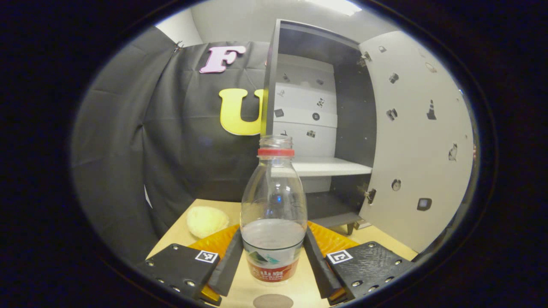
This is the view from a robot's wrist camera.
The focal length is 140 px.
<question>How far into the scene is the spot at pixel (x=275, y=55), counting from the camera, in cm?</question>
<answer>Around 26.2 centimetres.</answer>
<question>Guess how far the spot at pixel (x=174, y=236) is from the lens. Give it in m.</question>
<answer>0.340 metres from the camera.</answer>
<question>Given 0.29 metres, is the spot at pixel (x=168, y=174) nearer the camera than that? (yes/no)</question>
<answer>no</answer>
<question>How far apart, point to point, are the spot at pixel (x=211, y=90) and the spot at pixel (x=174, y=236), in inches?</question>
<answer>That's roughly 34.4 inches.</answer>
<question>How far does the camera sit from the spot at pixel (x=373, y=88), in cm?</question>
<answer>It's 33.6 centimetres away.</answer>
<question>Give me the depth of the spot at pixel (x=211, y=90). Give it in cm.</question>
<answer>It's about 66.5 centimetres away.</answer>
